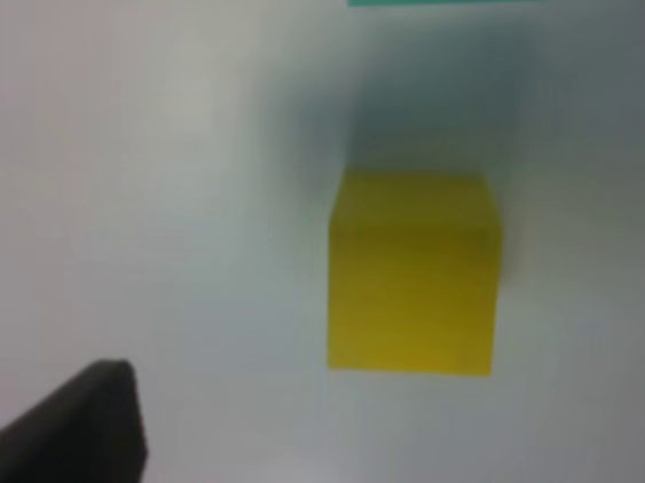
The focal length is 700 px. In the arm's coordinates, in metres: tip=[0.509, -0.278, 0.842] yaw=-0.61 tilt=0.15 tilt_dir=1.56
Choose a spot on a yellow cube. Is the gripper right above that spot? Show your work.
Yellow cube: pixel (414, 271)
Where the gripper would land: (390, 286)
Error right in the picture ≈ 0.006 m
Error up in the picture ≈ 0.004 m
Picture right, in the arm's axes = (cos(yaw), sin(yaw)) = (cos(-0.61), sin(-0.61)) = (0.820, -0.573)
Picture up, in the arm's axes = (-sin(yaw), cos(yaw)) = (0.573, 0.820)
Move = error right * picture right + error up * picture up = 0.006 * (0.820, -0.573) + 0.004 * (0.573, 0.820) = (0.007, 0.000) m
Goal = tip + move = (0.509, -0.278) + (0.007, 0.000) = (0.516, -0.278) m
Distance to move = sqrt(0.007^2 + 0.000^2) = 0.007 m
Lined up (within 0.02 m)? 0.007 < 0.02, so yes
